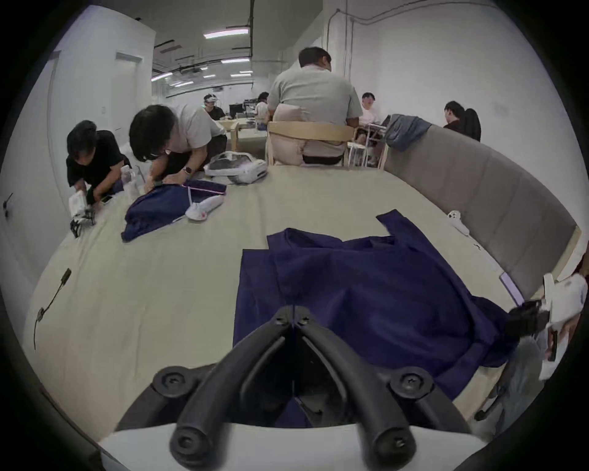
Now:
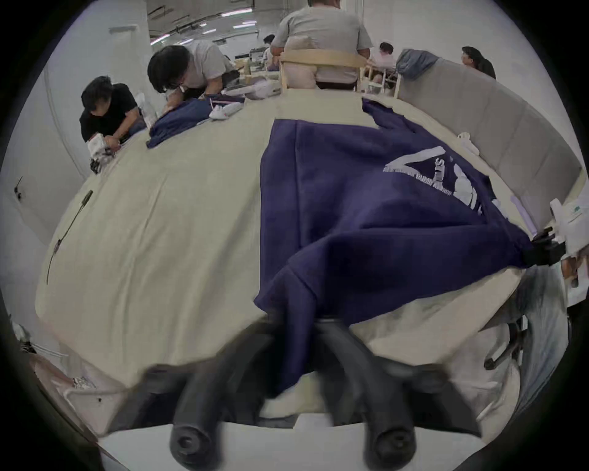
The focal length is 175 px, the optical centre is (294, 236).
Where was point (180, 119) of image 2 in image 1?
[155, 212]
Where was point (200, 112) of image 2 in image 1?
[177, 207]
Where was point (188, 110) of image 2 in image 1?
[164, 202]
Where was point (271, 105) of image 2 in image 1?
[253, 202]
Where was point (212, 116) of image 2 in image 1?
[188, 215]
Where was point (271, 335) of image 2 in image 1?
on the gripper
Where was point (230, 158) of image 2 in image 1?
[205, 320]
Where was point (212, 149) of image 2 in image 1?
[184, 291]
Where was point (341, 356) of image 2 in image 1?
on the gripper
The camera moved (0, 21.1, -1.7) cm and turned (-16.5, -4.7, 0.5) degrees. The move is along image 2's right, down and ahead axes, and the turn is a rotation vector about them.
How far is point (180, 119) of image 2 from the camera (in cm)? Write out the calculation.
Match in image 1: (155, 212)
Lens distortion: too large to triangulate
Depth ≈ 41.5 cm
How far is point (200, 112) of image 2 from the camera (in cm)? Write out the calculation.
Match in image 1: (177, 207)
Lens distortion: too large to triangulate
Depth ≈ 43.8 cm
